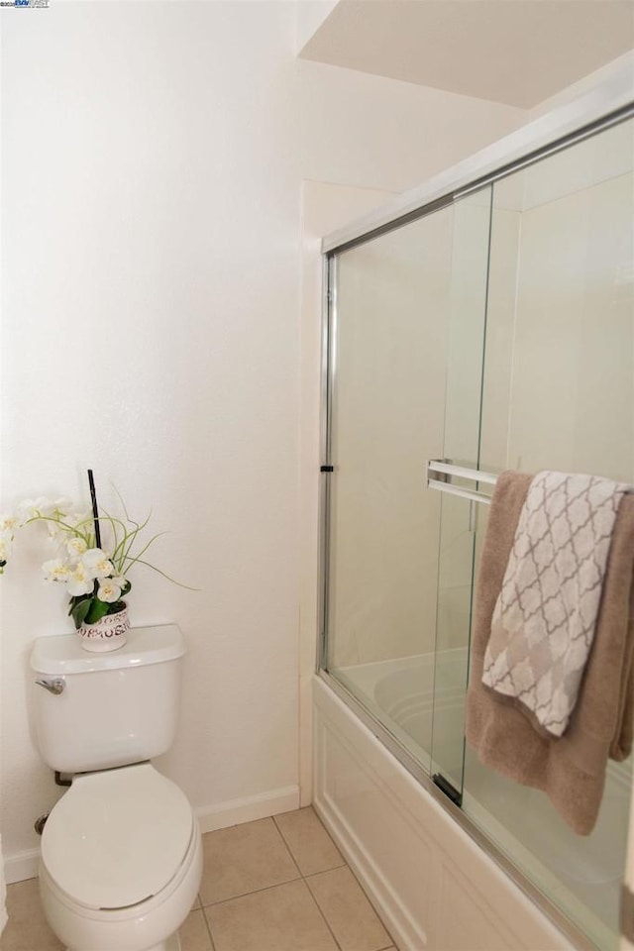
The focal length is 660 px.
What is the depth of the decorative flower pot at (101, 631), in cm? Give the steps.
Endpoints: (80, 644), (129, 625)
Real size ≈ 14.0 cm
Size in the image = sqrt((129 - 80)^2 + (644 - 625)^2) = 53 px
Distance from the camera = focal length * real size / size in the image = 660 * 14.0 / 53 = 174.3 cm
